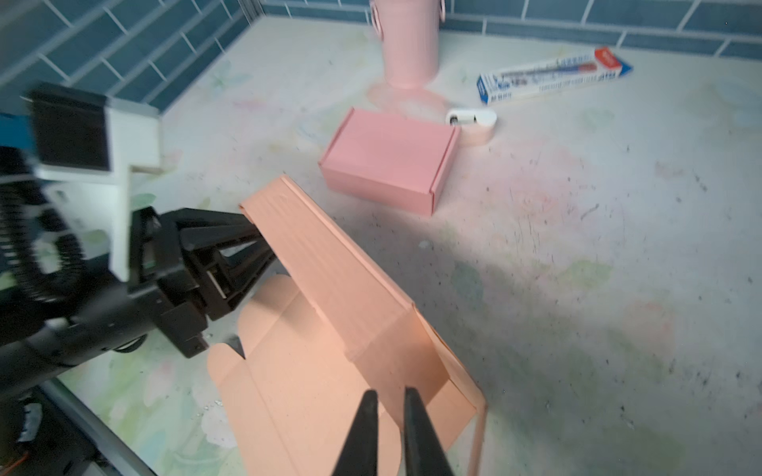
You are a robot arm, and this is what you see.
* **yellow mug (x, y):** Yellow mug not visible
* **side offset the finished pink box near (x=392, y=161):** 1.0 centimetres right
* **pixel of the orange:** No orange in this image
